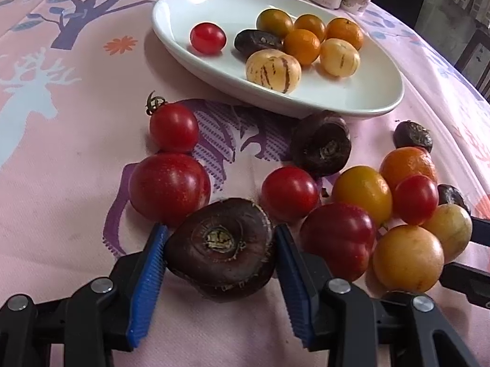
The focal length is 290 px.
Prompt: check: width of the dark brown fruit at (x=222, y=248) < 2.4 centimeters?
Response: Nope.

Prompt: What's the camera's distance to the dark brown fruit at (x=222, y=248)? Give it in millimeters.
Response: 106 millimeters.

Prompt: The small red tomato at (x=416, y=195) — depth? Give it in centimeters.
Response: 13.1 centimeters.

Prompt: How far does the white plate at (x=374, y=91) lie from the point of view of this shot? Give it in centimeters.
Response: 25.2 centimeters.

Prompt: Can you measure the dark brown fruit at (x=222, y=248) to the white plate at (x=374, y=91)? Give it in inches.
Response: 9.2 inches.

